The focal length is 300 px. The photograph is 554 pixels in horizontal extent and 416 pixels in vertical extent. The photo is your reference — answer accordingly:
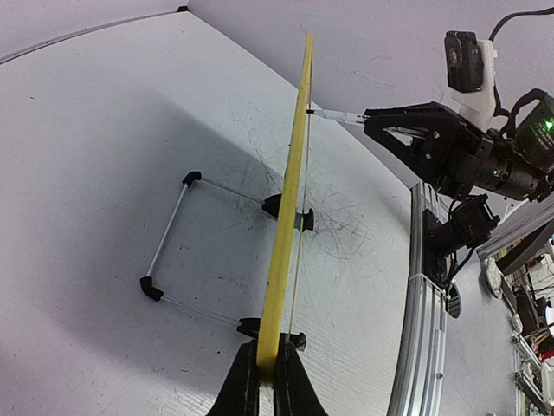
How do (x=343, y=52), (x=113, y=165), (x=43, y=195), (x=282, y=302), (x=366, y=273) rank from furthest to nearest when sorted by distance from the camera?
(x=343, y=52), (x=366, y=273), (x=113, y=165), (x=43, y=195), (x=282, y=302)

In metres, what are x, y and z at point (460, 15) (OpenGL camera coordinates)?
(0.386, 0.378, -0.424)

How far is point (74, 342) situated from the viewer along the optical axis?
0.608ft

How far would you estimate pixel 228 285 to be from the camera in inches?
11.55

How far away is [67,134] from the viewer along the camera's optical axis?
0.279 m

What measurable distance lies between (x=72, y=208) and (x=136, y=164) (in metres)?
0.093

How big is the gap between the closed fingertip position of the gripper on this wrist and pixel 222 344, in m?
0.185

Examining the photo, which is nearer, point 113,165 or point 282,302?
point 282,302

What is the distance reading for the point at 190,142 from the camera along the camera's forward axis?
1.224 ft

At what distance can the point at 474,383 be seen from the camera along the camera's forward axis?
0.408m

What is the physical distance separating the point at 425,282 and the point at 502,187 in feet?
0.938

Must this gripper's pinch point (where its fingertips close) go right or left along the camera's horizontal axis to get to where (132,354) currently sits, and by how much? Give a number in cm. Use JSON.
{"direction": "left", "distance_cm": 11.6}

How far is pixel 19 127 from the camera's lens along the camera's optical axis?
9.74 inches

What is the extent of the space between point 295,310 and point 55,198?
28.2 centimetres

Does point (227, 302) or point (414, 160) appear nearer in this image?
point (414, 160)

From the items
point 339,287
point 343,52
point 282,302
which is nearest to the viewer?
point 282,302

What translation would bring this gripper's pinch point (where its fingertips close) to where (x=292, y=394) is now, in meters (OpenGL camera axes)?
(0.005, 0.005, 0.032)

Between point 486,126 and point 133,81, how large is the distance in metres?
0.443

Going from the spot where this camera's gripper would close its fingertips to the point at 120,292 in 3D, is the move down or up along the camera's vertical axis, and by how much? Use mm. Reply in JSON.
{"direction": "down", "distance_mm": 28}

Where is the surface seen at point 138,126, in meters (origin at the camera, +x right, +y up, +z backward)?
(-0.167, 0.098, -0.342)

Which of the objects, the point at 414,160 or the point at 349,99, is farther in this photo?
the point at 349,99

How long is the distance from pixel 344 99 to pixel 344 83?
37 mm

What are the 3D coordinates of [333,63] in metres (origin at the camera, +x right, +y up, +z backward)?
(0.143, 0.309, -0.596)

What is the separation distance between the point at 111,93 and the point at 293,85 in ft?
1.350

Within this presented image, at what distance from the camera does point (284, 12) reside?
56.4cm

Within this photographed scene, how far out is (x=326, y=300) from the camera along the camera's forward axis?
0.347 m

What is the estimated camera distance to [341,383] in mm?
290
